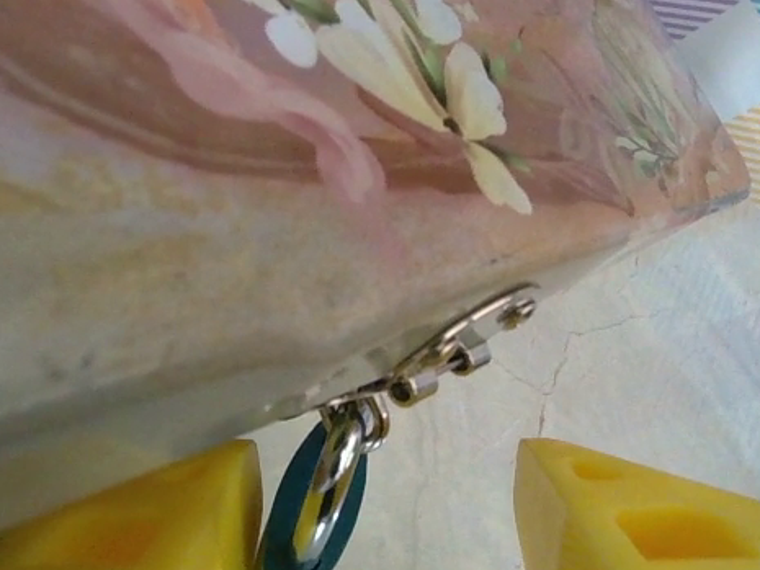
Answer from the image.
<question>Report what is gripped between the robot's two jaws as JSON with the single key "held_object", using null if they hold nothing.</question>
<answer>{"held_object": null}</answer>
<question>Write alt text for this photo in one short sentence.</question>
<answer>A floral-patterned box with a shiny metal latch sits on a pale, cracked surface in front of an open yellow gripper.</answer>
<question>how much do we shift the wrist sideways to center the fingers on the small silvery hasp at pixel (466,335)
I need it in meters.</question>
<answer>right by 0.008</answer>
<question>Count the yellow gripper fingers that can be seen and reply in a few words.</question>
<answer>Two yellow fingers</answer>
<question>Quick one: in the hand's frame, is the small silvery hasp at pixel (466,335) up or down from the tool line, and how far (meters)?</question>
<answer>up by 0.033</answer>
